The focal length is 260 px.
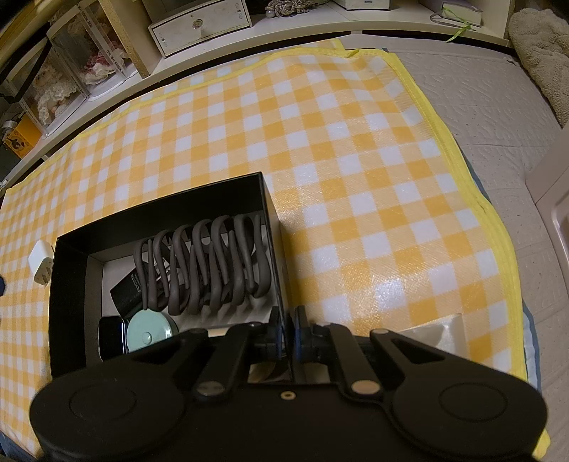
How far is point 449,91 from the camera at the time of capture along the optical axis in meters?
0.254

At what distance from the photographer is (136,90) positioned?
13.44 inches

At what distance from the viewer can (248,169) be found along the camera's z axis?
232 millimetres

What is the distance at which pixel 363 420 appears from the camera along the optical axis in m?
0.045

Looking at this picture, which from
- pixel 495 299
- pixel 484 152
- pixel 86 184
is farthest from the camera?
pixel 86 184

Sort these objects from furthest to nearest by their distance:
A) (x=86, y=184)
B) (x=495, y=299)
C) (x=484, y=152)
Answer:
(x=86, y=184)
(x=484, y=152)
(x=495, y=299)

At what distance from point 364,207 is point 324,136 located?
0.262 feet

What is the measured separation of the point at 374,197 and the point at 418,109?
0.354ft

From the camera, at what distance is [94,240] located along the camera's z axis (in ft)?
0.600

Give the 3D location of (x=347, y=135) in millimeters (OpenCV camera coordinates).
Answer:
(52, -102, 223)

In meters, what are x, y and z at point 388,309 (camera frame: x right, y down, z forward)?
(0.067, 0.041, 0.167)

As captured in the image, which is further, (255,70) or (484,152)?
(255,70)

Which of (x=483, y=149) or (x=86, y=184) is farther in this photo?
(x=86, y=184)

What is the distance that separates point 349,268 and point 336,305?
0.093 feet

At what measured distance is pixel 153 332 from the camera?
184 mm

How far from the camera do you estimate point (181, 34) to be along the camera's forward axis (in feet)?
1.045

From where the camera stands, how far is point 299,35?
31.5 cm

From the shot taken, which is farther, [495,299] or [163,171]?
[163,171]

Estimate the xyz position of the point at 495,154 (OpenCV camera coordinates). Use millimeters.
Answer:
(233, -105, 219)

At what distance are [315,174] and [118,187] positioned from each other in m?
0.216

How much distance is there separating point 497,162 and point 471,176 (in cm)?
5.9

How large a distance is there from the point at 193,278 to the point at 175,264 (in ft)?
0.057

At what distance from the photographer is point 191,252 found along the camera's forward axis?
6.46 inches
